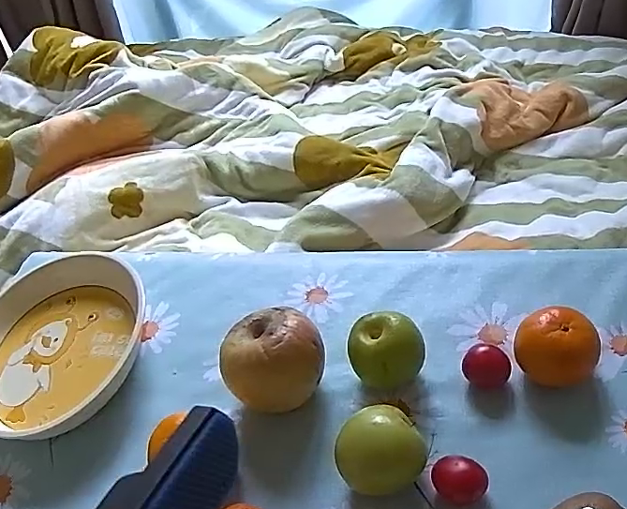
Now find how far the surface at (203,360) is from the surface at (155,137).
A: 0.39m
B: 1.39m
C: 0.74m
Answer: C
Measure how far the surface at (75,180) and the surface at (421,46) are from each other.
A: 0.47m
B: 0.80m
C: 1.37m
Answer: B
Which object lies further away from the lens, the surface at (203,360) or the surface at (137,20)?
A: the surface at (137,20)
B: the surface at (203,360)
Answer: A
